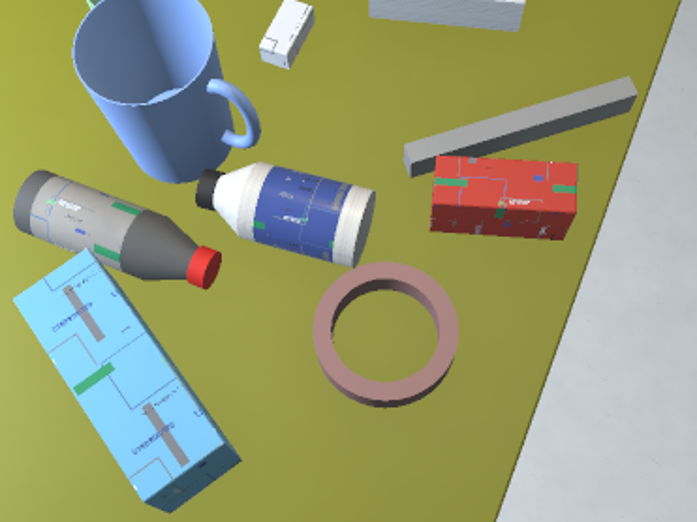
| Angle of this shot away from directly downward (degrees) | 22° |
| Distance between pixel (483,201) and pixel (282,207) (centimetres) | 14cm |
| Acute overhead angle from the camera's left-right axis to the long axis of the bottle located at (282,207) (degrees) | 17° |
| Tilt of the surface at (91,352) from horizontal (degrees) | 0° |
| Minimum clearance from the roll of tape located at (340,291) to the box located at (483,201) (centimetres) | 4cm |
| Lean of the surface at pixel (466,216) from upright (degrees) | 0° |
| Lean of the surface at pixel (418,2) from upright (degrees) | 1° |
